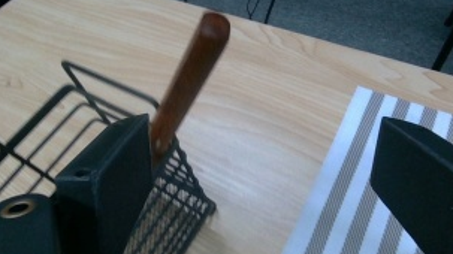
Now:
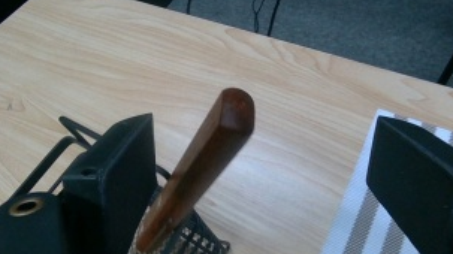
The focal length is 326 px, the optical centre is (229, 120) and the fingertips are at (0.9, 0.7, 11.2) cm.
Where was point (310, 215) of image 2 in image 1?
[292, 180]
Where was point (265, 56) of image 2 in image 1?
[253, 39]
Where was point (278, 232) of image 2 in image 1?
[262, 195]
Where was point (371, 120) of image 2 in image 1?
[350, 97]
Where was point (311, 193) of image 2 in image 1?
[294, 160]
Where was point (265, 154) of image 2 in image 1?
[251, 126]
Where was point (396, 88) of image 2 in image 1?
[375, 68]
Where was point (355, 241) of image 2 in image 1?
[332, 202]
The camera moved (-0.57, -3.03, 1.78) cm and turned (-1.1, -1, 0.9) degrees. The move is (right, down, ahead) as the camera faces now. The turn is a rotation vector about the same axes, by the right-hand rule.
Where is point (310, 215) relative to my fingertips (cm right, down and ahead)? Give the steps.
Match in image 1: (292, 180)
Lens distortion: small
Corrected for the turn = (292, 180) rotated by (1.1, 1, -0.9) degrees = (299, 173)
Parallax in y = 173 − 215 = -42 px
Pixels from centre = 173 − 120 = 53 px
Depth = (focal length × move down − pixels from centre × move ahead) ÷ parallax = (326 × (-3.03) − 53 × 1.78) ÷ (-42) = (-987.78 − 94.34) ÷ (-42) = -1082.12 ÷ (-42) = 25.8 cm
Right of the camera = (x − centre x) × depth ÷ focal length = (310 − 229) × 25.8 ÷ 326 = 6.4 cm
Down from the camera = (y − centre y) × depth ÷ focal length = (215 − 120) × 25.8 ÷ 326 = 7.5 cm
From the fingertips = (right, down, depth) − fingertips = (6.4, 7.5, 25.8) − (0.9, 0.7, 11.2) = (5.5, 6.8, 14.6) cm
Between the fingers? no
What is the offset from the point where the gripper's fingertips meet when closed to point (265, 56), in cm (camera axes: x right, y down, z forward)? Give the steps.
Match in image 1: (253, 39)
Lens distortion: small
Corrected for the turn = (253, 39) rotated by (1.1, 1, -0.9) degrees = (258, 32)
Parallax in y = 32 − 56 = -24 px
Pixels from centre = 32 − 120 = -88 px
Depth = (focal length × move down − pixels from centre × move ahead) ÷ parallax = (326 × (-3.03) − (-88) × 1.78) ÷ (-24) = (-987.78 − (-156.64)) ÷ (-24) = -831.14 ÷ (-24) = 34.6 cm
Right of the camera = (x − centre x) × depth ÷ focal length = (265 − 229) × 34.6 ÷ 326 = 3.8 cm
Down from the camera = (y − centre y) × depth ÷ focal length = (56 − 120) × 34.6 ÷ 326 = -6.8 cm
From the fingertips = (right, down, depth) − fingertips = (3.8, -6.8, 34.6) − (0.9, 0.7, 11.2) = (2.9, -7.5, 23.4) cm
Between the fingers? no
